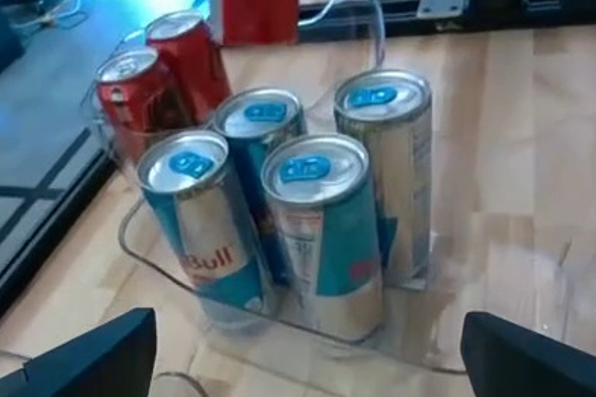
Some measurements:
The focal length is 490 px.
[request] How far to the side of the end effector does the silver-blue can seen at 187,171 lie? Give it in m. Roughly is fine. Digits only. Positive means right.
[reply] -0.05
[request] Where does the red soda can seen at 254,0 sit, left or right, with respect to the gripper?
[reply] left
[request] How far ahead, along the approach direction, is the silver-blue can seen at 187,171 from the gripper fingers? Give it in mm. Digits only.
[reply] 160
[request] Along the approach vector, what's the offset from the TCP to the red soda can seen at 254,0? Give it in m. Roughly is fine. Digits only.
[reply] 0.29
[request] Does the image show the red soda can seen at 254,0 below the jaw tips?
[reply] no
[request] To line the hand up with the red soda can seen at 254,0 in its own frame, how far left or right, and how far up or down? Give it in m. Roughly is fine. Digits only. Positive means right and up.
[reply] -0.02, 0.10
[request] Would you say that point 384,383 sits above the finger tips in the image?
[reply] no
